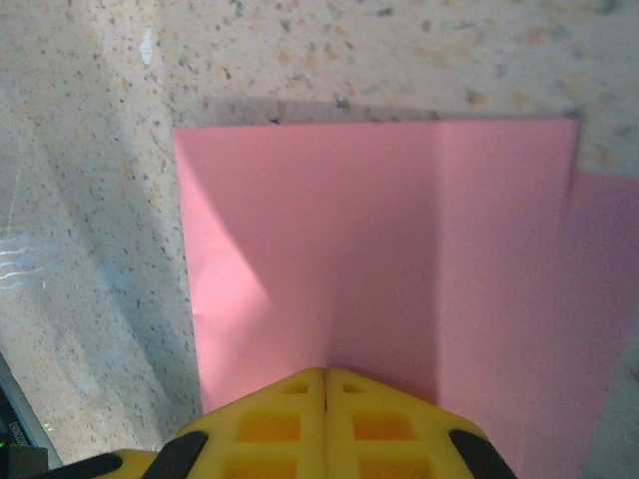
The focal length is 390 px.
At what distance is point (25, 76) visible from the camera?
0.204 metres

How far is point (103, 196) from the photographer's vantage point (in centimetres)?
16.4

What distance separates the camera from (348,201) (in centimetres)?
8.4

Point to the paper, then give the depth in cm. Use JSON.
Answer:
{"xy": [319, 248], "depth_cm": 9.1}

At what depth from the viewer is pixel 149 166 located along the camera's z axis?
0.444ft

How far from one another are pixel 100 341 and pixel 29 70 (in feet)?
0.470

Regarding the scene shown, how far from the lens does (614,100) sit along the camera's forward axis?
2.07 inches

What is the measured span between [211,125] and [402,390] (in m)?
0.085

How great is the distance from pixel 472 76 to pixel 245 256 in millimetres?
71

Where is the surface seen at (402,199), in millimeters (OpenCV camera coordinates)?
(16, -9, 76)

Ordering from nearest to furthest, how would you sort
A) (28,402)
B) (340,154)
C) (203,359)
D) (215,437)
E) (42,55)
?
(215,437)
(340,154)
(203,359)
(42,55)
(28,402)

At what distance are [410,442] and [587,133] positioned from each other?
0.053m

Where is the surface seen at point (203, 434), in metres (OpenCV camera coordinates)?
(-0.019, 0.031, 0.063)

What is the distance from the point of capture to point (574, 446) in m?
0.063

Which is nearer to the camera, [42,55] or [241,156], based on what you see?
[241,156]

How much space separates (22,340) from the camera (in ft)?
1.004

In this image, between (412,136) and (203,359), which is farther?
(203,359)

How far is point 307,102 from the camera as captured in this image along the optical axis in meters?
0.087
